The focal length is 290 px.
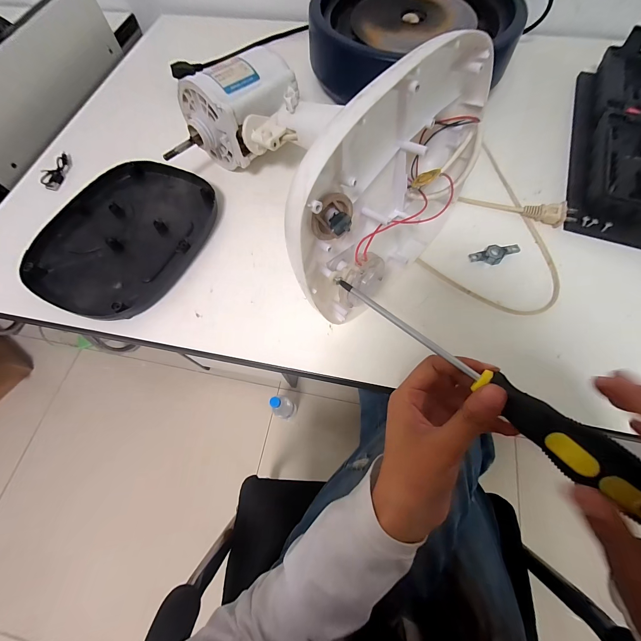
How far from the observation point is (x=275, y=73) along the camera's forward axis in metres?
0.362

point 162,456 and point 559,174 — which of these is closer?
point 559,174

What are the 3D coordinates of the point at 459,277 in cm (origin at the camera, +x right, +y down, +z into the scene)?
(16.0, -5.0, 33.1)

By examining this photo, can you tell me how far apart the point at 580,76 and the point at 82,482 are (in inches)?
67.27

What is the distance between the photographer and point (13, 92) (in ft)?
1.437

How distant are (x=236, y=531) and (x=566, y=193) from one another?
0.712 meters

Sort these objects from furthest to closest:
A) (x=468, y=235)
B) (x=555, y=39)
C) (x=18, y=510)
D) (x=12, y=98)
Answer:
(x=18, y=510) → (x=555, y=39) → (x=12, y=98) → (x=468, y=235)

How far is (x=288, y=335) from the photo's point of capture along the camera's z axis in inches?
12.15

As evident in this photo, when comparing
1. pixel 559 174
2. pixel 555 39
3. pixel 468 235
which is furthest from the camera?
pixel 555 39

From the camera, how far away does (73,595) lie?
0.976 metres

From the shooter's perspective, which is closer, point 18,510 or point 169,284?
point 169,284

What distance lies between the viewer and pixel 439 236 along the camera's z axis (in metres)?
0.346

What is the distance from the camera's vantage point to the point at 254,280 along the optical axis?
1.108 feet

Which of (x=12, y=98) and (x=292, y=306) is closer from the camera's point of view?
(x=292, y=306)

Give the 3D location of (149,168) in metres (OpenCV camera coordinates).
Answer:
(-0.242, -0.215, 0.408)

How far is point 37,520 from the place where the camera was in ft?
3.111

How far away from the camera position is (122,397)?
1082mm

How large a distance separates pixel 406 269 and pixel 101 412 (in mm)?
1227

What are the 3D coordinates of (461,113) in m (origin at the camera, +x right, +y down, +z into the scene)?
(0.130, -0.191, 0.265)

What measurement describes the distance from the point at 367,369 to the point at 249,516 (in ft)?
1.317

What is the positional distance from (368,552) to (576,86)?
0.708 meters

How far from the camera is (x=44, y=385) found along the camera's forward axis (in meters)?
1.045

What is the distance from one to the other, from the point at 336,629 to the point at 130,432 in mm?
1197
